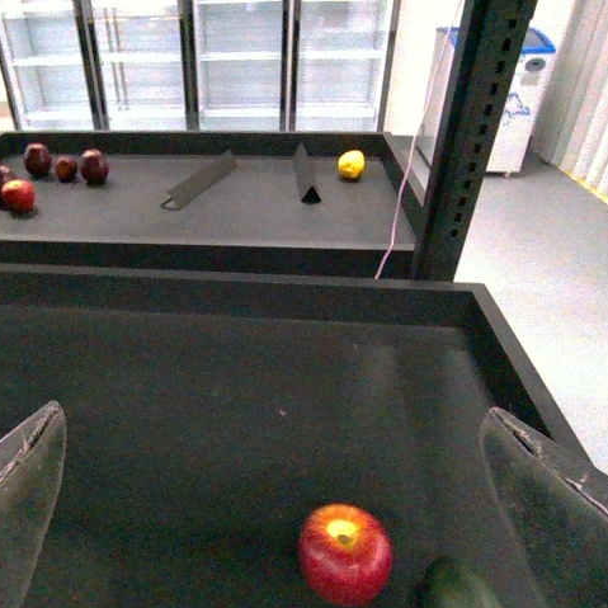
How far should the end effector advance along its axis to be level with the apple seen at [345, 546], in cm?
~19.8 cm
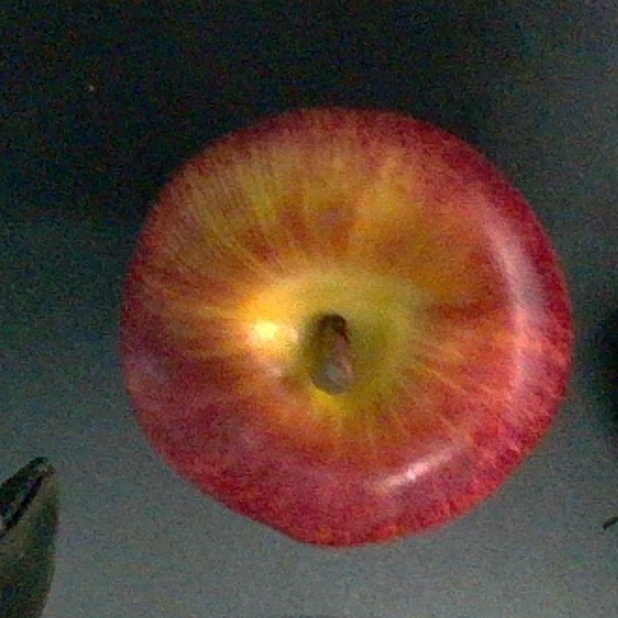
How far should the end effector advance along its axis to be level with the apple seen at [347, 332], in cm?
~2.1 cm
